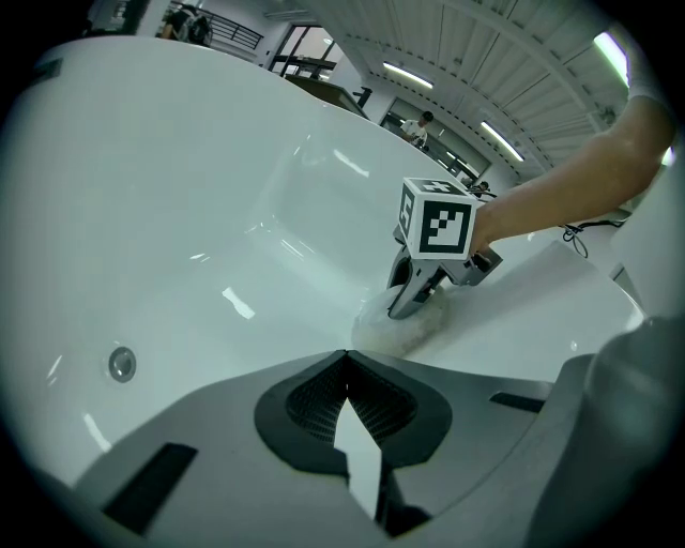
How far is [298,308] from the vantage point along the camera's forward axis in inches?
15.08

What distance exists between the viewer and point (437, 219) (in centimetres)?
13.7

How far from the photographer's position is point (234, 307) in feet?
1.002

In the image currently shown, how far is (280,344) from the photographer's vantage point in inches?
12.16

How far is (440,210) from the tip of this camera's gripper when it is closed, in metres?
0.147

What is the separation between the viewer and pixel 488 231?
0.526ft

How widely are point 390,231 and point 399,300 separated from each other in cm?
30.9

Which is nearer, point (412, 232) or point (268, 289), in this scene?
point (412, 232)

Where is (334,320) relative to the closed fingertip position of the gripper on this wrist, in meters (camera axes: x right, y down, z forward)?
(-0.028, 0.060, 0.301)

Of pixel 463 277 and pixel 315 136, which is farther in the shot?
pixel 315 136

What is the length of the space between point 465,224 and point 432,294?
119 millimetres

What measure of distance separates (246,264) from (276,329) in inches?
7.41

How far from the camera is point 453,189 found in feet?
0.463

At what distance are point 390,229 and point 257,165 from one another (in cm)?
41.8

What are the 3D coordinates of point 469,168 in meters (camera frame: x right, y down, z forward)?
(3.618, -3.095, 3.363)

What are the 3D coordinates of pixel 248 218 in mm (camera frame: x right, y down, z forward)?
(-274, -172, 421)

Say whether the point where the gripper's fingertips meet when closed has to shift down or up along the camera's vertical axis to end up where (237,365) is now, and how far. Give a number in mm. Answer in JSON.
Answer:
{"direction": "down", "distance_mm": 107}

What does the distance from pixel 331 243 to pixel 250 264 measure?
0.808 ft

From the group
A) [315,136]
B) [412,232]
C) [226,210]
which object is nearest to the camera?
[412,232]

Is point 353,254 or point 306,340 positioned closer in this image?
point 306,340

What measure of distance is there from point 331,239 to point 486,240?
0.409 metres

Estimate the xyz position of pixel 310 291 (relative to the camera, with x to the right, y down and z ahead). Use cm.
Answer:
(-8.5, 4.0, 43.4)

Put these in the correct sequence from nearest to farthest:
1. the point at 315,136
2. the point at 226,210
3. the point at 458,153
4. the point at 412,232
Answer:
the point at 412,232
the point at 226,210
the point at 315,136
the point at 458,153

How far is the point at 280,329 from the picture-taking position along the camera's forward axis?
33.0 centimetres

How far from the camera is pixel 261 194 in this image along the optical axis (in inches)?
16.57

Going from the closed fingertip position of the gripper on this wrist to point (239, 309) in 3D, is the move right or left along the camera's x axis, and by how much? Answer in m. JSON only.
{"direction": "left", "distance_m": 0.227}

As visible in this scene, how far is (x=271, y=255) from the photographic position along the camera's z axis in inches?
17.36
